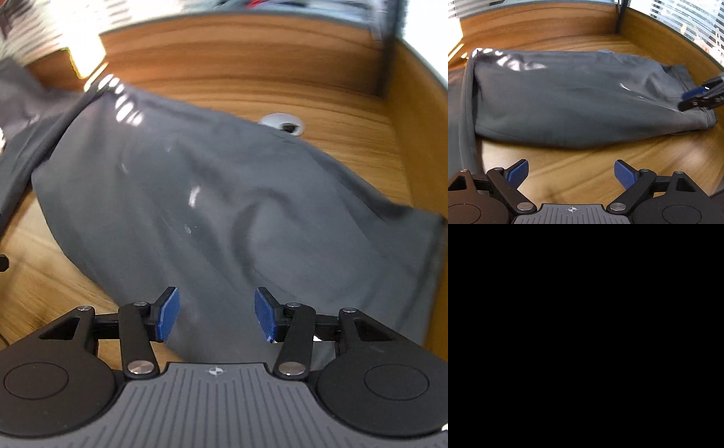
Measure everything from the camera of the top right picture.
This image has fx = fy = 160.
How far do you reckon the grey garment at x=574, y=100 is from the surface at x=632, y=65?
roughly 18.4 centimetres
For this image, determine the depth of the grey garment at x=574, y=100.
Maybe 26.6 centimetres.
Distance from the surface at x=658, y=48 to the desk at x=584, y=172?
Best guess: 47.7 centimetres.
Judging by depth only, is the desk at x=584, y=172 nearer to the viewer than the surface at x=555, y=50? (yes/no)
Yes
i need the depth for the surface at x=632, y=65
About 35.9 centimetres from the camera.
